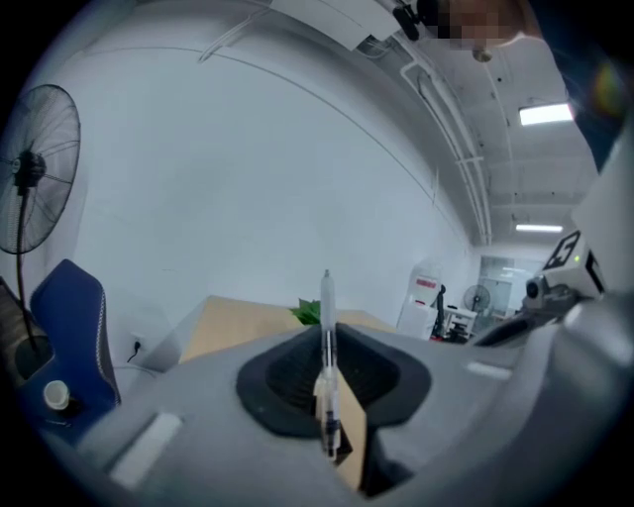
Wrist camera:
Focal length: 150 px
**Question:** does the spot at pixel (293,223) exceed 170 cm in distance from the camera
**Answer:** no

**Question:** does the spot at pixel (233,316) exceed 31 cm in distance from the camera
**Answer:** yes

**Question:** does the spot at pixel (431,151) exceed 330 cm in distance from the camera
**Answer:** no

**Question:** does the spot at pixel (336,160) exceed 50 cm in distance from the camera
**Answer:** yes

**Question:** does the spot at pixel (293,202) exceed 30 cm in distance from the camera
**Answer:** yes

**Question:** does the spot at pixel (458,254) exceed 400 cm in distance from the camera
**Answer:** no

